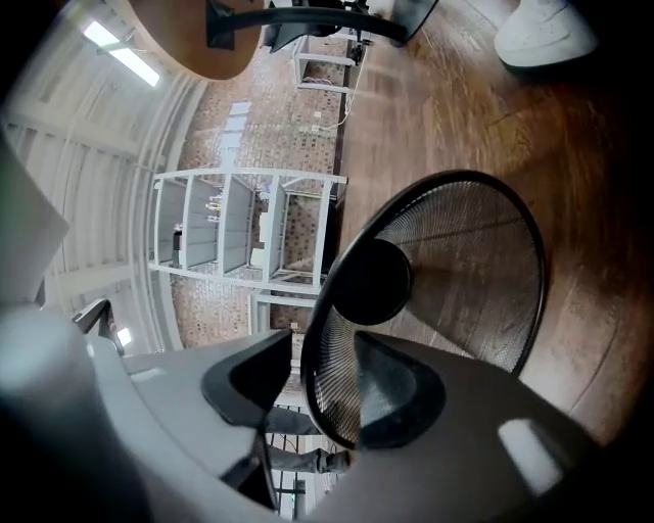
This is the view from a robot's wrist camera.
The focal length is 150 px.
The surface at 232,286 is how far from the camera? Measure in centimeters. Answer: Looks like 179cm.
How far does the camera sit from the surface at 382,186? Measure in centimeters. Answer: 51cm from the camera.
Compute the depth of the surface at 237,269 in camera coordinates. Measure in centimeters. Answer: Around 155cm.
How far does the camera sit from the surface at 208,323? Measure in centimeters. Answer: Around 184cm.
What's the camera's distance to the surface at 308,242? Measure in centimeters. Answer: That's 175cm.
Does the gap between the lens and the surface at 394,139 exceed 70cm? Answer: no
